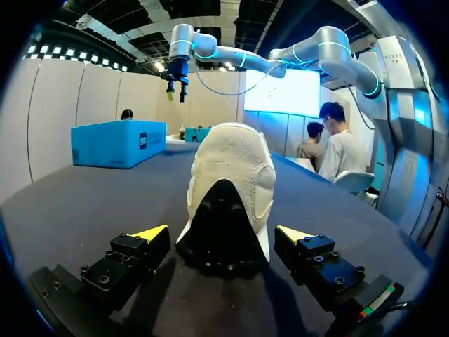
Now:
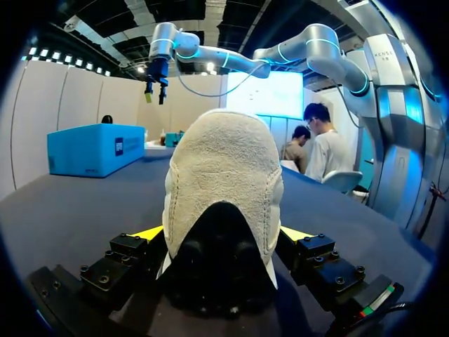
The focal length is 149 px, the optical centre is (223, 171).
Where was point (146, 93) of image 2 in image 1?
[168, 91]
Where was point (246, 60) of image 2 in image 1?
[263, 60]
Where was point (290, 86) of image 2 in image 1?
[307, 84]
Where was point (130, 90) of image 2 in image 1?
[148, 85]
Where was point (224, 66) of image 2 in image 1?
[241, 66]
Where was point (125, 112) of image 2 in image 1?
[144, 106]
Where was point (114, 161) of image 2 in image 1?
[138, 154]
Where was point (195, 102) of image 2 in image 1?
[214, 100]
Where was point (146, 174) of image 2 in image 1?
[168, 166]
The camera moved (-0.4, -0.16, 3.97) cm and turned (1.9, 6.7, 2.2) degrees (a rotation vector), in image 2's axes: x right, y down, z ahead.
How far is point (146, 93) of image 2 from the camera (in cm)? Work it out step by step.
In image 1: (168, 91)
Lens distortion: too large to triangulate
Depth by eye ≈ 41.4 cm
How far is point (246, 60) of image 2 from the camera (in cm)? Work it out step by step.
In image 1: (263, 60)
Lens distortion: too large to triangulate
Depth by eye ≈ 57.4 cm
